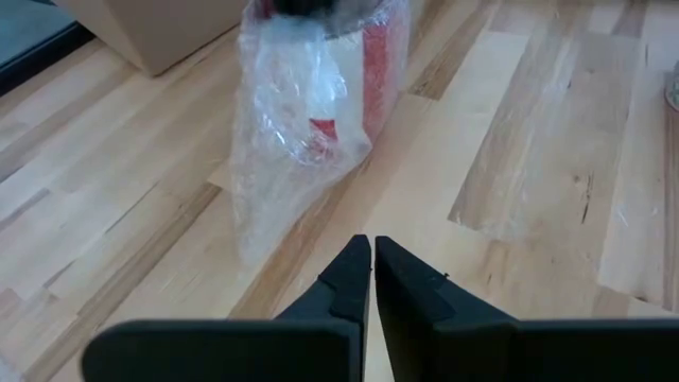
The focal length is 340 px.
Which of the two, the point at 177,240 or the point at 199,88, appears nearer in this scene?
the point at 177,240

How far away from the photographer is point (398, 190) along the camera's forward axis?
24.5cm

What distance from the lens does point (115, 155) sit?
0.30 m

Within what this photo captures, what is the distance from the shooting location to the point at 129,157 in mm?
299

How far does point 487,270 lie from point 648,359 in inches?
7.07

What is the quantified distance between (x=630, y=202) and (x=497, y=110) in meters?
0.11

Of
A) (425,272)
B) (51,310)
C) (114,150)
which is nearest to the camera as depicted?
(425,272)

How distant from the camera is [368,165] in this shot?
0.26 m

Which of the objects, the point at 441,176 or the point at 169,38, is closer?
the point at 441,176

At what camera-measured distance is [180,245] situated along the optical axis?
24.0 cm

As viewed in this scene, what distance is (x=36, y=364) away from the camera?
0.20 meters

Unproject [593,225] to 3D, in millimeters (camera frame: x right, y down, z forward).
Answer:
(157, 20, 212)

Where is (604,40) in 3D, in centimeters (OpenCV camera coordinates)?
(24.1, -14.1, 31.3)

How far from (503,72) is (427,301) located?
30.1 centimetres

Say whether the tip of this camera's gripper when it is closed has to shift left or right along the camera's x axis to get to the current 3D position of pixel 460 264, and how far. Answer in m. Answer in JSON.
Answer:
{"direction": "right", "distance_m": 0.062}

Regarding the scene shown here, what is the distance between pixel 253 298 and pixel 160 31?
293 mm

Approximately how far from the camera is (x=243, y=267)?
224mm

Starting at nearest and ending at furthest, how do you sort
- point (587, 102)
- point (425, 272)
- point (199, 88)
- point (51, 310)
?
point (425, 272) < point (51, 310) < point (587, 102) < point (199, 88)

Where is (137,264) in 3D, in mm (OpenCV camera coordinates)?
(-141, 49, 235)

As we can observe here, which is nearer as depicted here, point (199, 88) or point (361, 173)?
point (361, 173)

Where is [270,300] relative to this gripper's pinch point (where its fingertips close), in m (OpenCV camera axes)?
(-0.054, 0.046, 0.099)

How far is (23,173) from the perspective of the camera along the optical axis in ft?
0.99

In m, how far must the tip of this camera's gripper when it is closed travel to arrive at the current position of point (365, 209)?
0.13

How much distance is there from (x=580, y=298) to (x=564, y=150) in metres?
0.11

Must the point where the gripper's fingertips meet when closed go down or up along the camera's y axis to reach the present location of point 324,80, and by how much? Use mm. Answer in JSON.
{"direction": "up", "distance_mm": 78}

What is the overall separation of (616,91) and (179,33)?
0.41 metres

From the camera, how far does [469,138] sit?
26.5cm
